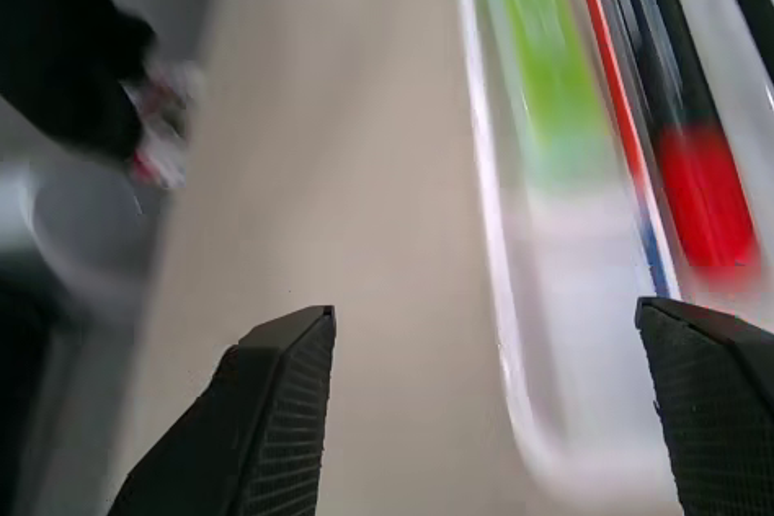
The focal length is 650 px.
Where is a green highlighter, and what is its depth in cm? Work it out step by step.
Pixel: (569, 155)
Edges: (499, 52), (576, 31)
Apparent size = √((576 − 499)² + (52 − 31)²) = 80 px
Actual size ≈ 2.3 cm
Distance from the camera = focal length × actual size ÷ apparent size = 650 × 2.3 ÷ 80 = 18.7 cm
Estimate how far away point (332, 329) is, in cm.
10.8
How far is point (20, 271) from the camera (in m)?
0.38
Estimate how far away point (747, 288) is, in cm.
15.6
